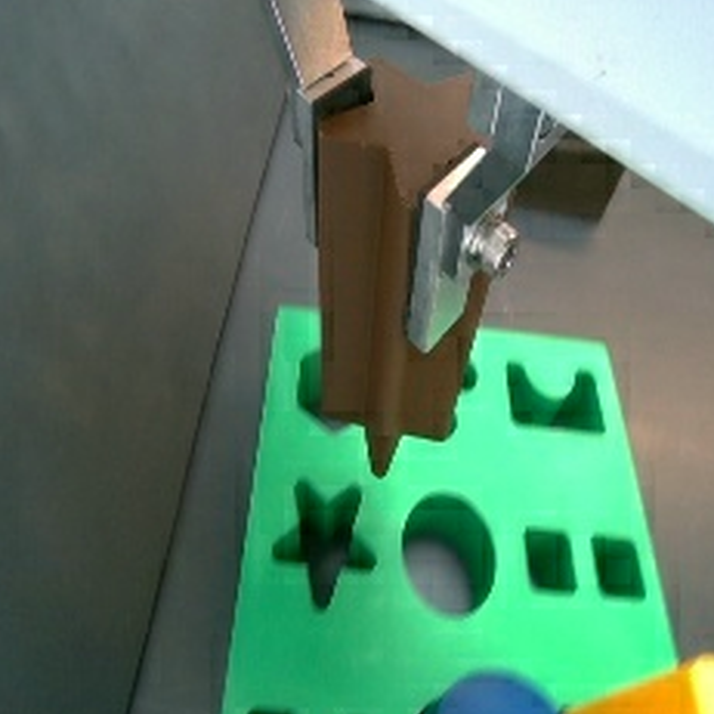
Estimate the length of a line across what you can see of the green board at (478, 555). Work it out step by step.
Physical span ~ 22.8 cm
Edges: (247, 531), (656, 575)
Span in the image = sqrt((656 - 247)**2 + (575 - 531)**2) = 411 px
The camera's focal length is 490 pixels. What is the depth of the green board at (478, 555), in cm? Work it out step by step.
Depth = focal length * physical span / span in the image = 490 * 22.8 / 411 = 27.2 cm
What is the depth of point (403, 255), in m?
0.134
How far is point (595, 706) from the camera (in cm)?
20.6
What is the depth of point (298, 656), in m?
0.239
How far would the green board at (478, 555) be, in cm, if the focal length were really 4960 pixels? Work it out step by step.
Depth = focal length * physical span / span in the image = 4960 * 22.8 / 411 = 275.2 cm
